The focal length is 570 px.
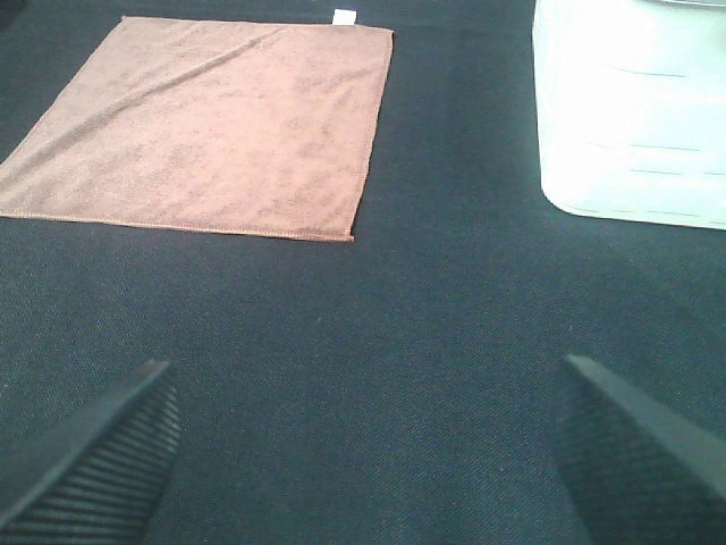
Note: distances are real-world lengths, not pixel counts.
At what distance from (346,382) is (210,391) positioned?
90mm

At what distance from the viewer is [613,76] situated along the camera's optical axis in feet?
1.188

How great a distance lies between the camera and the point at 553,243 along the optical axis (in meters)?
0.443

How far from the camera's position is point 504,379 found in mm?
375

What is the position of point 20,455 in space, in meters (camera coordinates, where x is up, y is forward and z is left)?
(-0.029, 0.082, 0.049)

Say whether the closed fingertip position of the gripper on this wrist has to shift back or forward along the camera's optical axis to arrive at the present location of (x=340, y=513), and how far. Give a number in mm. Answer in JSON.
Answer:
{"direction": "forward", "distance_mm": 207}

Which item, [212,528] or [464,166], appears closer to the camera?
[212,528]

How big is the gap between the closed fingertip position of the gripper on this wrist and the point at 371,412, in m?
0.253

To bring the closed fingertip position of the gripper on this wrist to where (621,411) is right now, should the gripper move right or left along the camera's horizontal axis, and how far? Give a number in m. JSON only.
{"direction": "right", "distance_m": 0.041}

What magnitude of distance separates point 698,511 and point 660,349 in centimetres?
35.3

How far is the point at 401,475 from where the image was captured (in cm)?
34.0

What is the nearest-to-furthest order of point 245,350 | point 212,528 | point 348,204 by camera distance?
1. point 212,528
2. point 245,350
3. point 348,204

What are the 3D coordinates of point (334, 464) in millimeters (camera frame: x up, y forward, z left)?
(-128, 344, 18)

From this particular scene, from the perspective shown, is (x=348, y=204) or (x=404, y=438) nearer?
(x=404, y=438)

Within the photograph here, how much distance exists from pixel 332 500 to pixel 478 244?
216mm

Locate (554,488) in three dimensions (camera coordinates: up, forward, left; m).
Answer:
(-0.137, 0.333, -0.111)

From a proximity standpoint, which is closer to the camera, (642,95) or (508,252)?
(642,95)

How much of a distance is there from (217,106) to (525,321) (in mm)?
356

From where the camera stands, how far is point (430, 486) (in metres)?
0.335

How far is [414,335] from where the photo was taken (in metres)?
0.397

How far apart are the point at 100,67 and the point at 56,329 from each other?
31.7 centimetres

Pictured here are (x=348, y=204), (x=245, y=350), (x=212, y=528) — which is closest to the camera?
(x=212, y=528)

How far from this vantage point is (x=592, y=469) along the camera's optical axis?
10.2 cm

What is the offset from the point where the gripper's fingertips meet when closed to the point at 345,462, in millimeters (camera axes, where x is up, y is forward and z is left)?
(-96, 225, 11)

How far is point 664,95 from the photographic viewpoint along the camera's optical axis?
361 mm

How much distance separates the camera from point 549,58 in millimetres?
478

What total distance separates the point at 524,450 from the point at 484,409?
1.29 inches
